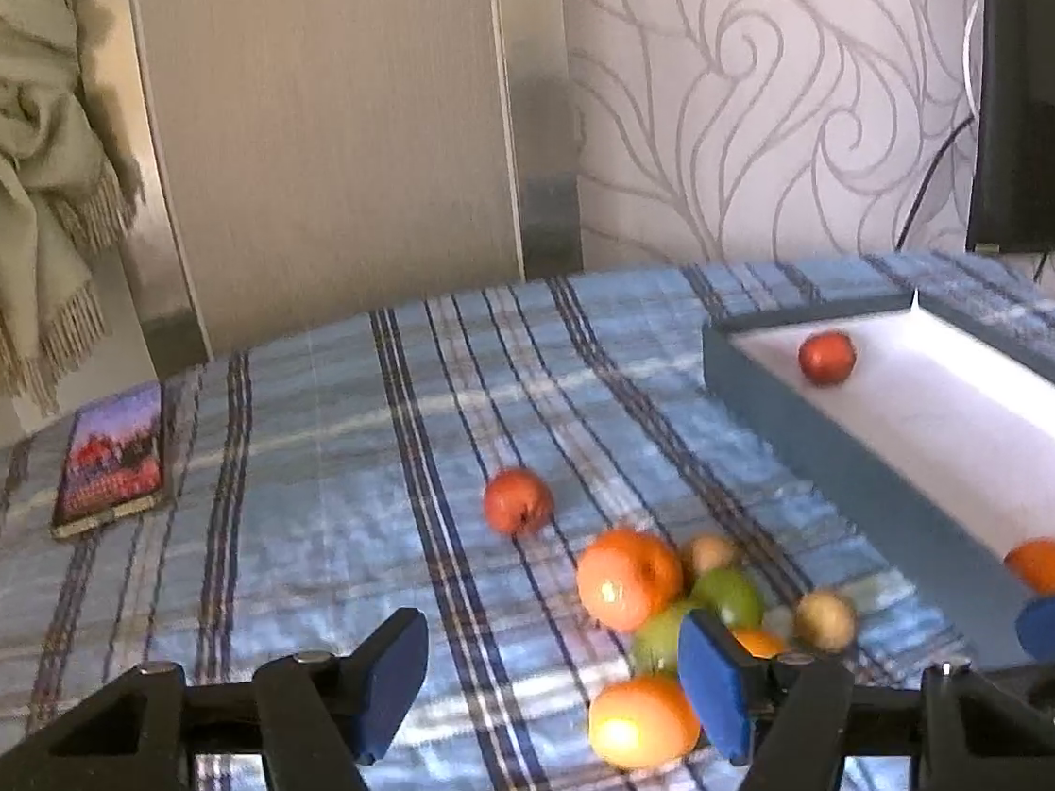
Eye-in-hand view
Input: Would the horizontal pixel coordinate of the centre be smaller than that of the phone?
Output: no
Input: In a nearest-first ordering of the orange at pixel (627, 573) and the phone by distance from the camera, would placing the phone first be wrong or correct?
Output: wrong
Input: Which of the red fruit at pixel (517, 500) or the phone would a right-to-left scan of the image pass over first?
Output: the red fruit
Input: Dragging both straight at the camera, does the phone reach it after the orange at pixel (627, 573)?
Output: yes
